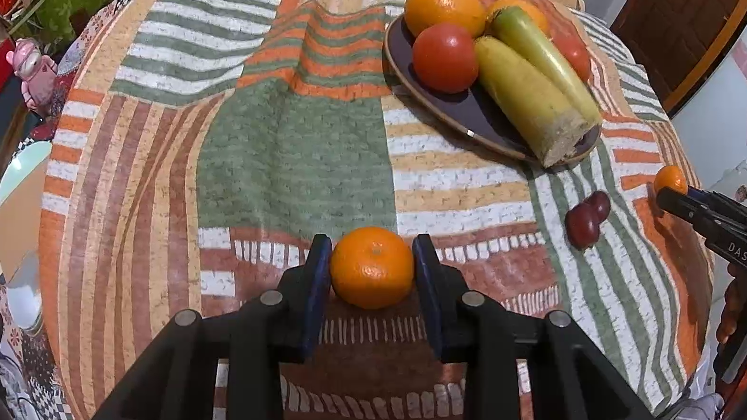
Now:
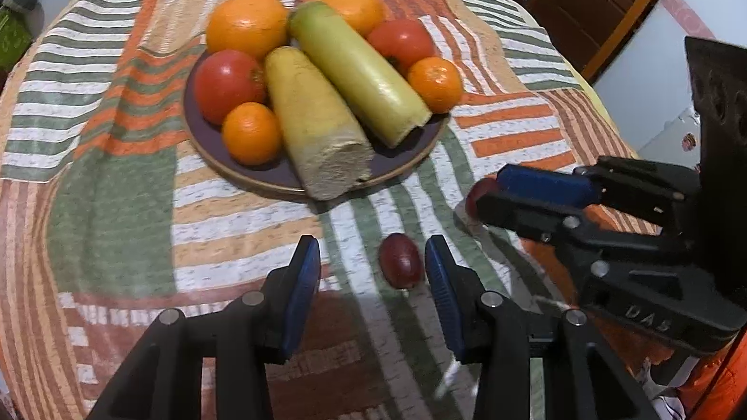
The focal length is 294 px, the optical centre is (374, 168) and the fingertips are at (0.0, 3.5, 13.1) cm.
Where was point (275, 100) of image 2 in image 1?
[502, 78]
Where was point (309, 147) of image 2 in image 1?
[556, 119]
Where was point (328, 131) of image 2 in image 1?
[569, 111]
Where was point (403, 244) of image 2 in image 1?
[589, 214]
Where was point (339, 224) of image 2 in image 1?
[541, 191]
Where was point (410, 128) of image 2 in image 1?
[593, 126]
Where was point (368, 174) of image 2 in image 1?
[572, 152]
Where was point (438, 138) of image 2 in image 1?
[596, 140]
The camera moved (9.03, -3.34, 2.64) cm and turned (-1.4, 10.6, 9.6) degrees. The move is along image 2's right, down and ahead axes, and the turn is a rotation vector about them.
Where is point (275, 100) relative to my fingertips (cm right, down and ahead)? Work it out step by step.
Match in image 1: (502, 78)
Lens distortion: too large to triangulate
Estimated depth ~ 14.7 cm
Right of the camera ~ -5.2 cm
Down from the camera ~ -3.6 cm
From the fingertips = (right, down, depth) - fingertips = (-5.2, -3.6, 14.7) - (0.0, 3.5, 13.1) = (-5.2, -7.1, 1.6) cm
Between the fingers? no
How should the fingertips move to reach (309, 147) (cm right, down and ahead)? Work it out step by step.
Match in image 1: (556, 119)
Lens distortion: too large to triangulate
Estimated depth ~ 11.8 cm
Right of the camera = (x - centre x) * depth / focal length = (309 - 374) * 11.8 / 294 = -2.6 cm
Down from the camera = (y - centre y) * depth / focal length = (147 - 168) * 11.8 / 294 = -0.8 cm
From the fingertips = (right, down, depth) - fingertips = (-2.6, -0.8, 11.8) - (0.0, 3.5, 13.1) = (-2.6, -4.3, -1.3) cm
Between the fingers? no
